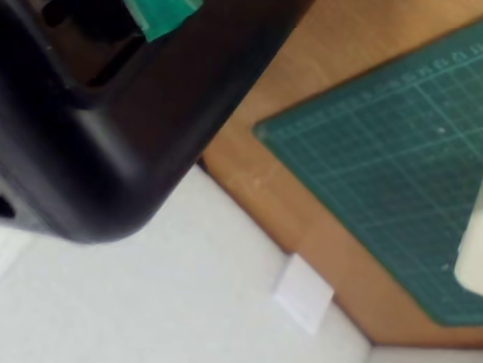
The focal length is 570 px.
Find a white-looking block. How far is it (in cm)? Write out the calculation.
Position in the image: (304, 293)
Edges: (283, 273), (324, 315)
Span in the image = √((324 - 283)² + (315 - 273)²) = 59 px
True span ≈ 7.1 cm
Depth = focal length · true span / span in the image = 570 · 7.1 / 59 = 68.6 cm
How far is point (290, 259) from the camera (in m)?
0.69
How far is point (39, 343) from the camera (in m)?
0.55
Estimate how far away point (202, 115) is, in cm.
27.0
